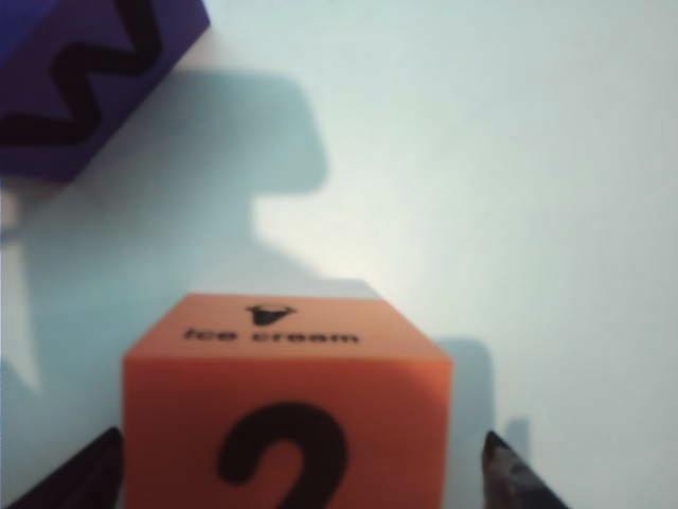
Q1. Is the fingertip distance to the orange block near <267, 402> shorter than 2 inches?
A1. yes

